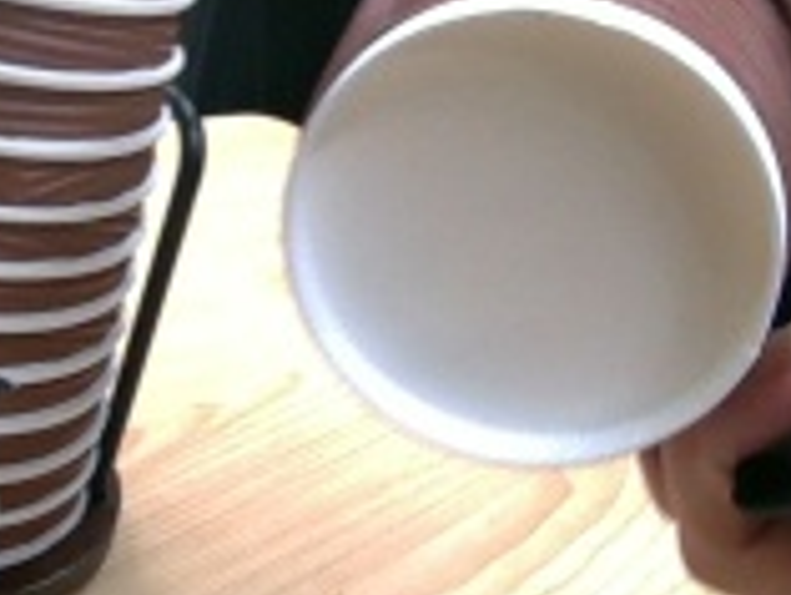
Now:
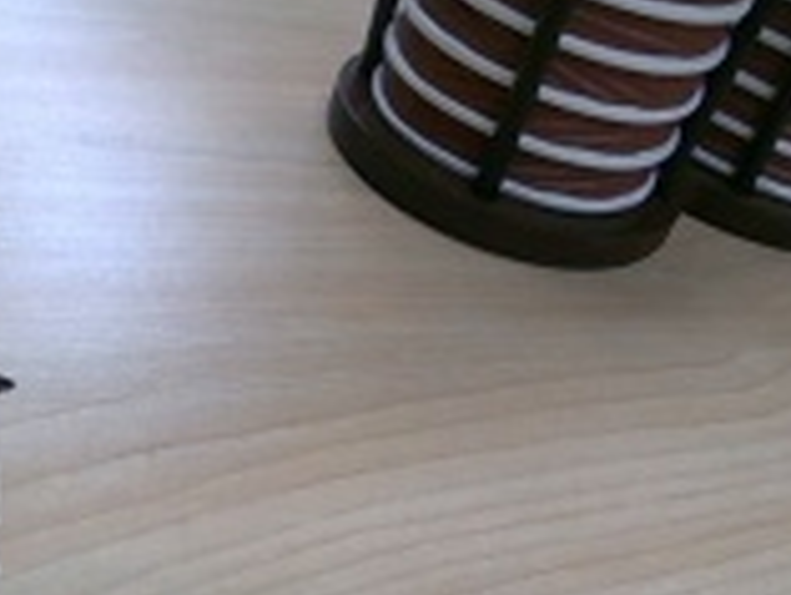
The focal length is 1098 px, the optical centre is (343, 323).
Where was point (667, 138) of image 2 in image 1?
out of view
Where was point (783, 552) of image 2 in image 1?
out of view
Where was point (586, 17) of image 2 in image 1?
out of view
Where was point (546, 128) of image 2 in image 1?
out of view
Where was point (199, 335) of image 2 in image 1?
out of view
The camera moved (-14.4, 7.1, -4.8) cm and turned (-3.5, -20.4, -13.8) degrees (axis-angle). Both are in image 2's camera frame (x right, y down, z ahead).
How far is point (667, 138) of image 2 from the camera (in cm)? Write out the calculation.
Same point in image 1: out of view, so can't triangulate
Estimated depth ≈ 29.3 cm
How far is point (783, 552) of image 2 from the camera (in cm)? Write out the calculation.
Same point in image 1: out of view, so can't triangulate
Estimated depth ≈ 22.6 cm
